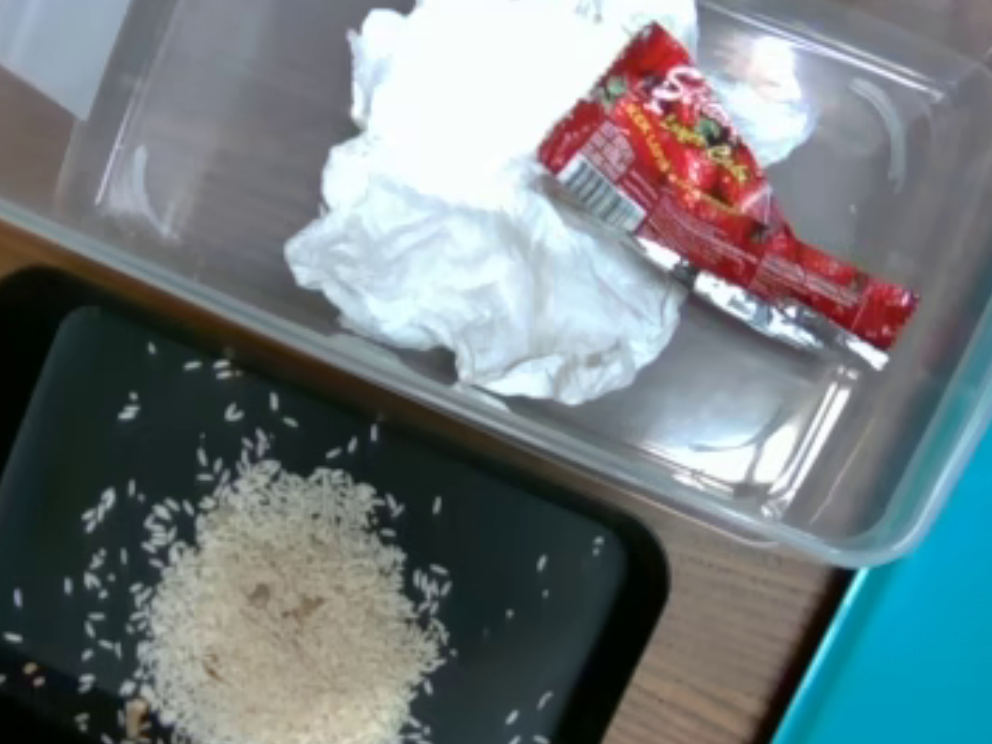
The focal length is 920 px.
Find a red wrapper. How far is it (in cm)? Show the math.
Pixel: (647, 153)
Edges: (596, 90), (852, 346)
Apparent span = sqrt((852 - 596)^2 + (346 - 90)^2) = 362 px
Actual span: about 12.2 cm
Depth = focal length * actual span / apparent span = 920 * 12.2 / 362 = 31.0 cm
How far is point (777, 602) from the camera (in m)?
0.35
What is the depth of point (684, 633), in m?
0.35
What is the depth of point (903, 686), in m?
0.34
